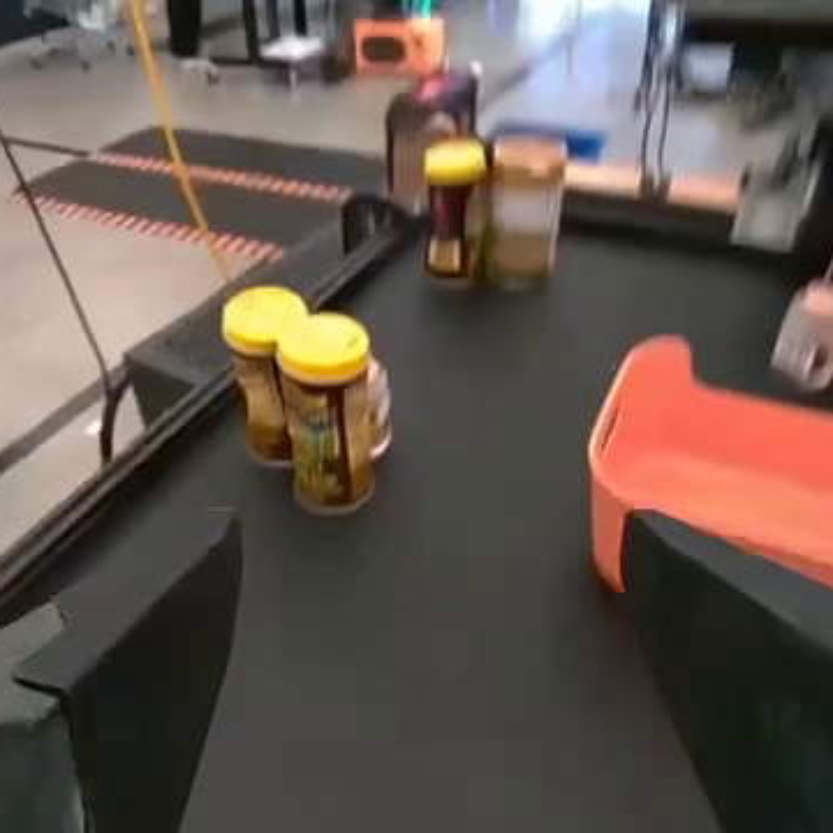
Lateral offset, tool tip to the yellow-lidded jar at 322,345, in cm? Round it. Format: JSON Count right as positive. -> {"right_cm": -3}
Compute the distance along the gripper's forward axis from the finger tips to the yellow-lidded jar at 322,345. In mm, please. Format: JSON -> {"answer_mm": 292}
